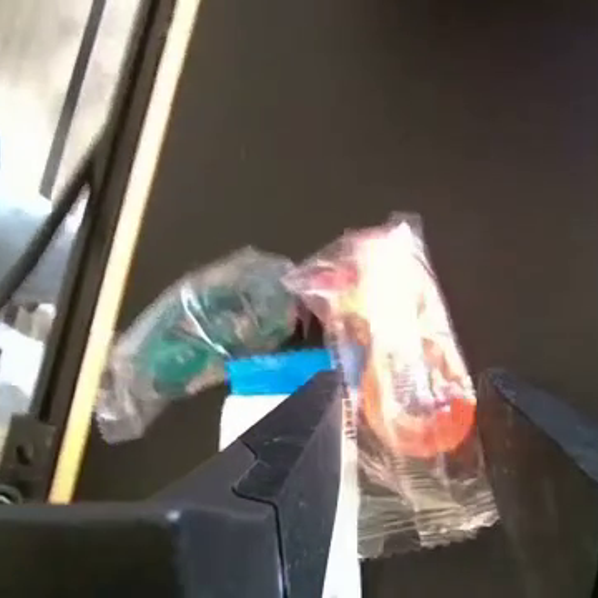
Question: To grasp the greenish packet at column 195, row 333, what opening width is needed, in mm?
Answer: Roughly 28 millimeters.

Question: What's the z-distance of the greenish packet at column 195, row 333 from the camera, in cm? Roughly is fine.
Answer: Close to 14 centimeters.

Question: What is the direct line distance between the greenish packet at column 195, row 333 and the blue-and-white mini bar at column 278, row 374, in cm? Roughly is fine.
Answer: I get 3 centimeters.

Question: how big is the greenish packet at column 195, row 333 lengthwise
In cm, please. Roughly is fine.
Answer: I'd put the greenish packet at column 195, row 333 at 6 centimeters.

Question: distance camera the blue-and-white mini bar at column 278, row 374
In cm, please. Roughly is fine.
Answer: Roughly 13 centimeters from the viewpoint.

